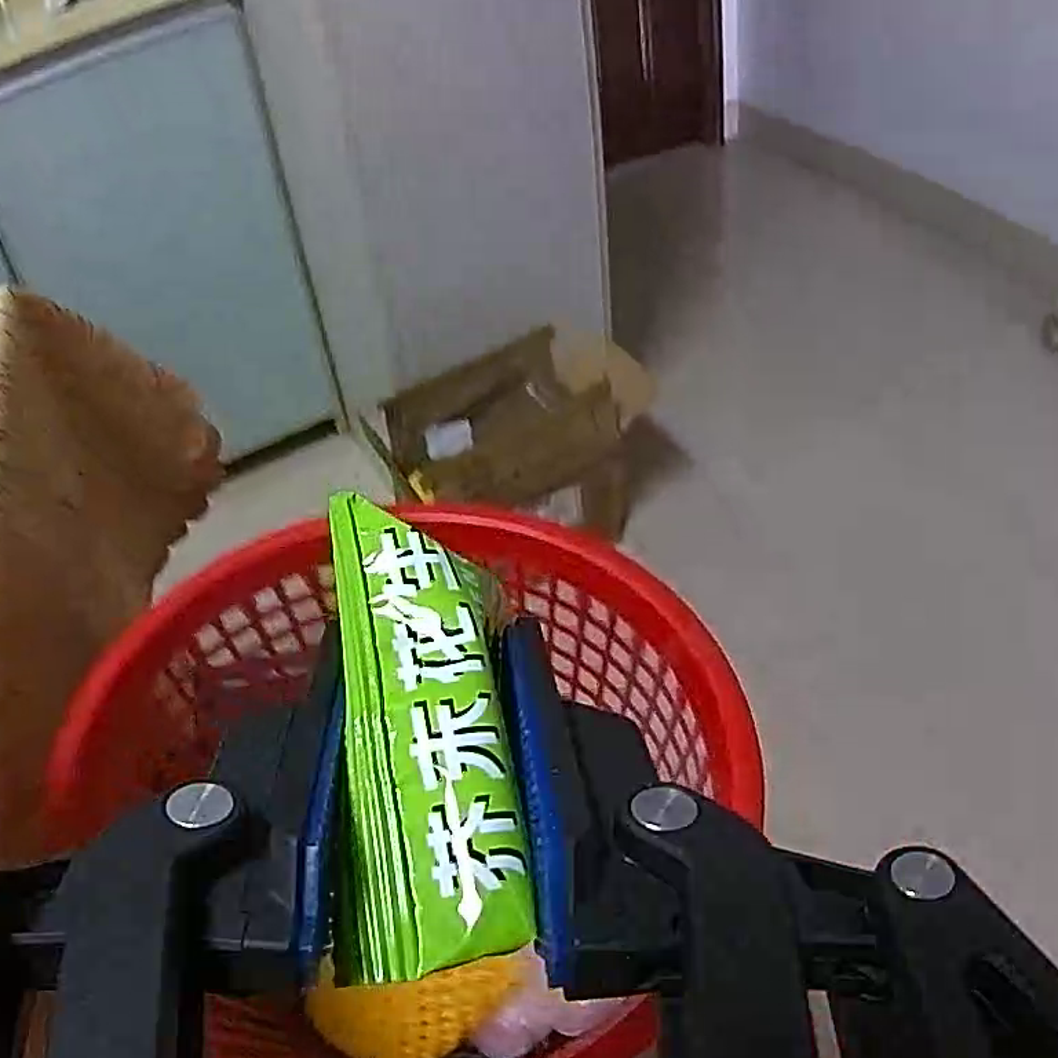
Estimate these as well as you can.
point-to-point distance the green wrapper located at 436,876–the red basket located at 236,634 (mm)	222
deeper object, the green wrapper vs the red basket	red basket
the green wrapper width across (mm)	18
